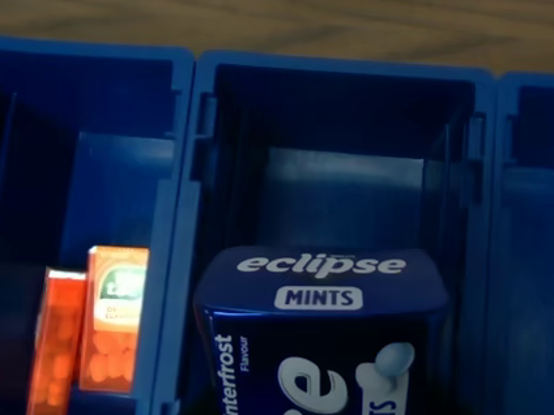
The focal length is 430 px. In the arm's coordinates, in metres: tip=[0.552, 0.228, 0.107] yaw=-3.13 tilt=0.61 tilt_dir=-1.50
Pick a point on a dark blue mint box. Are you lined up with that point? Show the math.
Dark blue mint box: at (316, 353)
Where the gripper would land if lowered straight down: (336, 370)
Offset right in the picture ≈ -0.002 m
Offset up in the picture ≈ 0.010 m
Picture right, in the arm's axes = (cos(yaw), sin(yaw)) = (cos(-3.13), sin(-3.13)) = (-1.000, -0.012)
Picture up, in the arm's axes = (-sin(yaw), cos(yaw)) = (0.012, -1.000)
Move = offset right × picture right + offset up × picture up = -0.002 × (-1.000, -0.012) + 0.010 × (0.012, -1.000) = (0.002, -0.010) m
Target = tip + move = (0.552, 0.228) + (0.002, -0.010) = (0.554, 0.218) m
Distance to move = √(0.002² + (-0.010)²) = 0.010 m
Lined up (within 0.02 m)? 0.010 < 0.02, so yes
